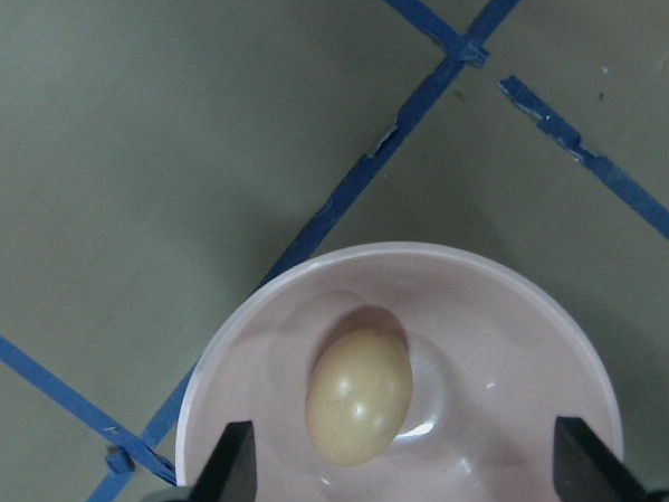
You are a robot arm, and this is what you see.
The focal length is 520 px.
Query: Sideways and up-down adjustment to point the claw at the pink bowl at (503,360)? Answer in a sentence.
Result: Lining the jaws up with the pink bowl requires a translation of 0.048 metres right and 0.005 metres up.
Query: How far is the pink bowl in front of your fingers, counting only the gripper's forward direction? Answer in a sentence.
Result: The forward distance from the fingertips along the tool axis to the pink bowl is 0.059 metres.
